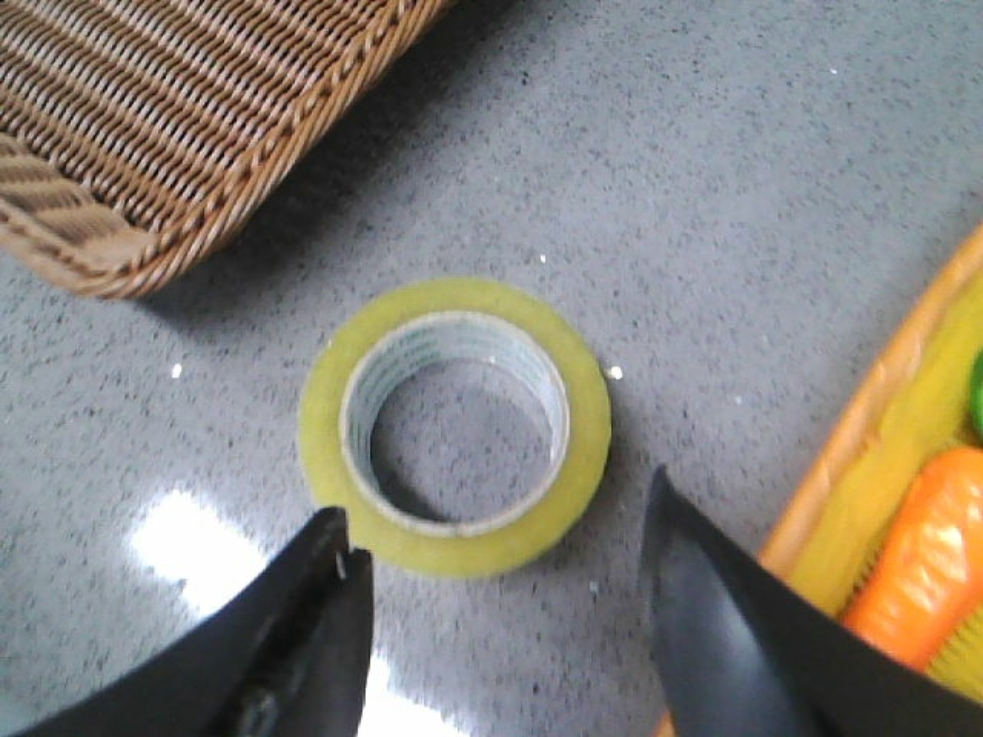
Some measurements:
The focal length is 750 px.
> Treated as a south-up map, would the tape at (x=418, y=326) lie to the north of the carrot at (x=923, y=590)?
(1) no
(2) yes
(1) no
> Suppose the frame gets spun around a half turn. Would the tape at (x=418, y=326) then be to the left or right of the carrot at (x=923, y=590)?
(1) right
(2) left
(1) right
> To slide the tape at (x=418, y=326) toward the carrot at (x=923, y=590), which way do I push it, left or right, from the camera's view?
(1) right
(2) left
(1) right
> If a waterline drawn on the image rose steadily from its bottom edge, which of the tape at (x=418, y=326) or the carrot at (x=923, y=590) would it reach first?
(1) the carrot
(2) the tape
(1) the carrot
